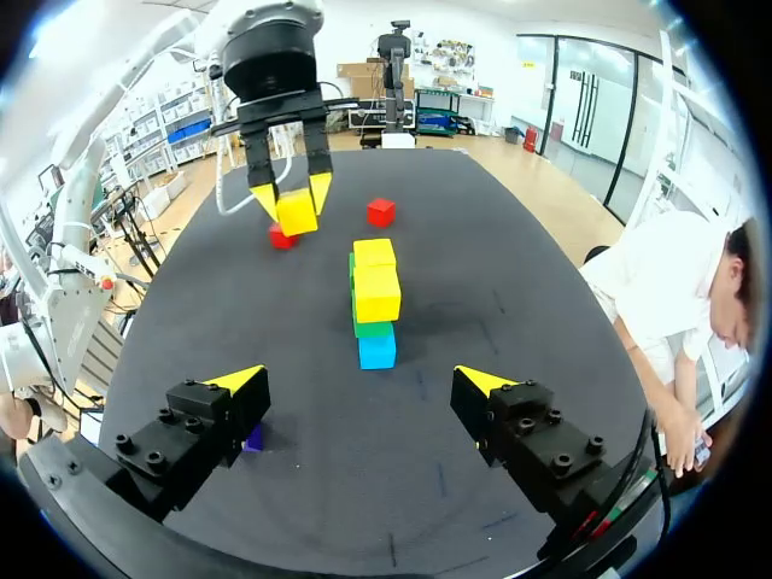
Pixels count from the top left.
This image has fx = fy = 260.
Ignore everything else; how wide is the yellow cube near (376, 282)? Answer in mm. Roughly is fine. Format: JSON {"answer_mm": 30}
Tell which is farther away: the red cube near (381, 211) or the yellow cube near (376, 282). Format: JSON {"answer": "red cube"}
Tell me how far it is between the yellow cube near (376, 282) and the red cube near (381, 211). Answer in mm. Roughly is fine. Format: JSON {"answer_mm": 206}
